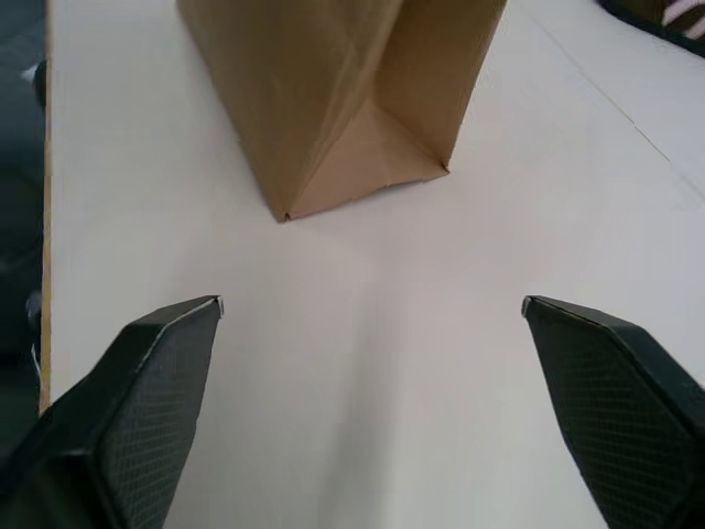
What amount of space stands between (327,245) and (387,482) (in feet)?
0.354

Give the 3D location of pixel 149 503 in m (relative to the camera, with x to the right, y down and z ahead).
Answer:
(-0.029, 0.036, 0.064)

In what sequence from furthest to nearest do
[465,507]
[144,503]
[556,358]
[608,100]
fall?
[608,100], [465,507], [556,358], [144,503]

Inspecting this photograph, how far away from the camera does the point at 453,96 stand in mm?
215

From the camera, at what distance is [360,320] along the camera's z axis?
19.2 cm

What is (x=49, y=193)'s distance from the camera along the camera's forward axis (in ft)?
0.662

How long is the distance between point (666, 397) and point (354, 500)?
121mm

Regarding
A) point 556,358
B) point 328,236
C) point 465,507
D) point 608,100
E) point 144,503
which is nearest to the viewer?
point 144,503

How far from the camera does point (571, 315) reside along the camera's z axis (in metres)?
0.083

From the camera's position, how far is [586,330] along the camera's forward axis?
7.7 cm

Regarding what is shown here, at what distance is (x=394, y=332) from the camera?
19.1 centimetres

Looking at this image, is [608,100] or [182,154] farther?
[608,100]

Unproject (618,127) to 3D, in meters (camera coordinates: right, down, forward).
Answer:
(0.214, -0.106, 0.339)

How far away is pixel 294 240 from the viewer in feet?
0.696

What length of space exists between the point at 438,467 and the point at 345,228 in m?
0.117

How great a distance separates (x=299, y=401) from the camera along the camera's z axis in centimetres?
16.7

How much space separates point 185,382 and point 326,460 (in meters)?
0.096

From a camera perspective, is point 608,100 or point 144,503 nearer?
point 144,503

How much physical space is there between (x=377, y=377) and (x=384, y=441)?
25 millimetres

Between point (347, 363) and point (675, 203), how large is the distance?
26.9cm

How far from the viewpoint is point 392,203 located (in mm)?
238

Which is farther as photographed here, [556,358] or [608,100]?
[608,100]

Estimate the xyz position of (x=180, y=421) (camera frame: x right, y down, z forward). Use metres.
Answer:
(-0.029, 0.028, 0.076)
